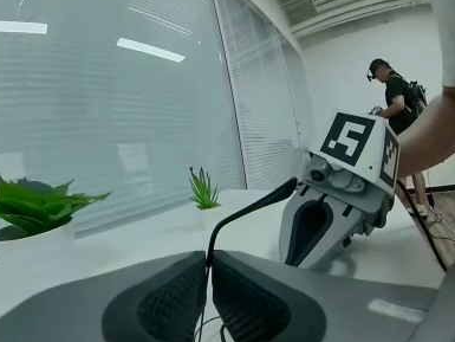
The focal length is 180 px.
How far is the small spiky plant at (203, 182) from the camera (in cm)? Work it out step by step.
Physical span ~ 9.0 cm
Edge pixels: (202, 167), (207, 209)
Apparent span = sqrt((207 - 202)**2 + (209 - 167)**2) = 42 px
Depth = focal length * physical span / apparent span = 180 * 9.0 / 42 = 38.6 cm
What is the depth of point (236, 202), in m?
0.549
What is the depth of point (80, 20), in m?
0.389
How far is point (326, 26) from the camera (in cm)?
204.3
